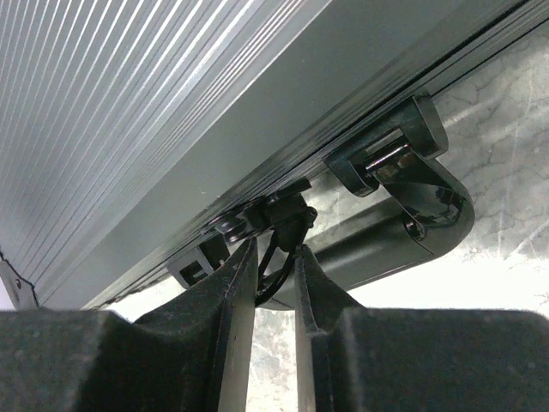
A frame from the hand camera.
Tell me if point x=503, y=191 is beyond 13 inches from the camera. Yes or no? No
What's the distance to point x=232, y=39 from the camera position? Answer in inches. 3.0 inches
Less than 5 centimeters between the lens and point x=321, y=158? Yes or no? No
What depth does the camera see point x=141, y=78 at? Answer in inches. 3.8 inches
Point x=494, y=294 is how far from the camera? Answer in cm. 15.2 centimeters
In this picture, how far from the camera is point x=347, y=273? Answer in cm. 16.7 centimeters
